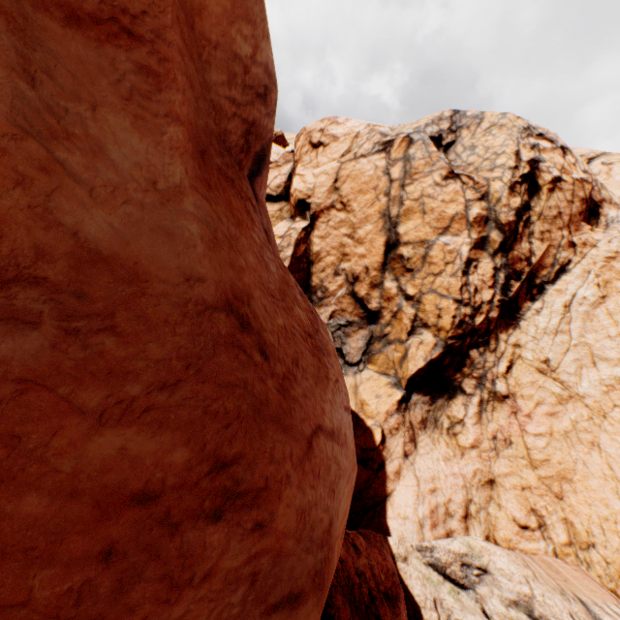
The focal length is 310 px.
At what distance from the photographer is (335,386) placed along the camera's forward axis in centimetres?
363

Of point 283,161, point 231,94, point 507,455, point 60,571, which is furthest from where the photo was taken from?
point 283,161

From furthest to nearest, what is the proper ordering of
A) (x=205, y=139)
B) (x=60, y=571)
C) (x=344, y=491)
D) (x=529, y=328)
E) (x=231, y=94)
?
1. (x=529, y=328)
2. (x=344, y=491)
3. (x=231, y=94)
4. (x=205, y=139)
5. (x=60, y=571)

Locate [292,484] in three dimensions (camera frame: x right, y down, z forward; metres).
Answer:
(-0.12, 1.15, 2.04)

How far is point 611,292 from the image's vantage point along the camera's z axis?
1770 cm

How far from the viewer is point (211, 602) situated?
155 centimetres

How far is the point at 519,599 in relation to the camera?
35.4ft

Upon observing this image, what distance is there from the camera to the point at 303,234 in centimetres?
2036

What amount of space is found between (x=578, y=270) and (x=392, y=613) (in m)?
19.5

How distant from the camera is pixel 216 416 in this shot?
160cm

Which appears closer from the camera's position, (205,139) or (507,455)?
(205,139)

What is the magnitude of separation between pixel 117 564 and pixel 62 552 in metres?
0.23

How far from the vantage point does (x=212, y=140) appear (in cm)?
237

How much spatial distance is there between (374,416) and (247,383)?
1577 cm

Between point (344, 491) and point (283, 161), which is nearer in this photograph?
point (344, 491)

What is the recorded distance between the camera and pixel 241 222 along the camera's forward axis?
100.0 inches

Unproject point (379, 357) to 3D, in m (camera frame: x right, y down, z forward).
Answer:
(4.22, 2.92, 18.88)

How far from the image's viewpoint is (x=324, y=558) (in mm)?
2305

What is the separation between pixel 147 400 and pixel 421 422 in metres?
18.2

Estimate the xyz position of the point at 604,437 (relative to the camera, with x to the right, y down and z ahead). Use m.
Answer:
(15.03, 6.49, 15.80)

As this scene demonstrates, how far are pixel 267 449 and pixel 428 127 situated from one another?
2262cm

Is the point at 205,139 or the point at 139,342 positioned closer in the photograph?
the point at 139,342

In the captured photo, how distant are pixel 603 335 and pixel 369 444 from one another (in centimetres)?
1456
